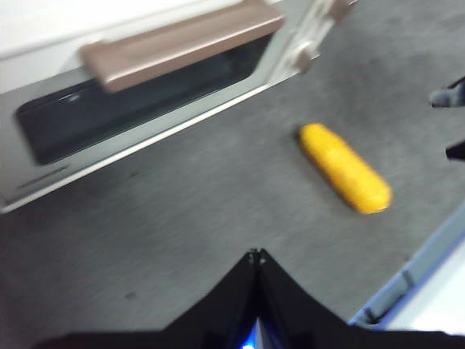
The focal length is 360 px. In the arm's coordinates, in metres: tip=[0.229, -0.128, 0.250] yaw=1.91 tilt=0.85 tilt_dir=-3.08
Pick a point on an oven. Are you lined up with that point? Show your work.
Oven: pixel (102, 76)
Spot straight below the gripper: (179, 331)
Gap right in the picture ~ -0.071 m
Gap up in the picture ~ 0.108 m
Picture right, in the arm's axes = (cos(yaw), sin(yaw)) = (cos(1.91), sin(1.91)) = (-0.333, 0.943)
Picture up, in the arm's axes = (-sin(yaw), cos(yaw)) = (-0.943, -0.333)
Move = gap right * picture right + gap up * picture up = -0.071 * (-0.333, 0.943) + 0.108 * (-0.943, -0.333) = (-0.078, -0.103) m
Goal = tip + move = (0.229, -0.128) + (-0.078, -0.103) = (0.151, -0.231) m
Distance to move = sqrt((-0.078)**2 + (-0.103)**2) = 0.129 m
Lined up (within 0.02 m)? 0.129 >= 0.02, so no
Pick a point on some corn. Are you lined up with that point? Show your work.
Corn: pixel (352, 177)
Spot straight below the gripper: (179, 331)
Gap right in the picture ~ 0.184 m
Gap up in the picture ~ 0.169 m
Picture right, in the arm's axes = (cos(yaw), sin(yaw)) = (cos(1.91), sin(1.91)) = (-0.333, 0.943)
Picture up, in the arm's axes = (-sin(yaw), cos(yaw)) = (-0.943, -0.333)
Move = gap right * picture right + gap up * picture up = 0.184 * (-0.333, 0.943) + 0.169 * (-0.943, -0.333) = (-0.221, 0.117) m
Goal = tip + move = (0.229, -0.128) + (-0.221, 0.117) = (0.008, -0.011) m
Distance to move = sqrt((-0.221)**2 + 0.117**2) = 0.250 m
Lined up (within 0.02 m)? 0.250 >= 0.02, so no
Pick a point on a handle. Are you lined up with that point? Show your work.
Handle: pixel (129, 61)
Spot straight below the gripper: (179, 331)
Gap right in the picture ~ -0.059 m
Gap up in the picture ~ 0.121 m
Picture right, in the arm's axes = (cos(yaw), sin(yaw)) = (cos(1.91), sin(1.91)) = (-0.333, 0.943)
Picture up, in the arm's axes = (-sin(yaw), cos(yaw)) = (-0.943, -0.333)
Move = gap right * picture right + gap up * picture up = -0.059 * (-0.333, 0.943) + 0.121 * (-0.943, -0.333) = (-0.094, -0.096) m
Goal = tip + move = (0.229, -0.128) + (-0.094, -0.096) = (0.135, -0.224) m
Distance to move = sqrt((-0.094)**2 + (-0.096)**2) = 0.134 m
Lined up (within 0.02 m)? 0.134 >= 0.02, so no
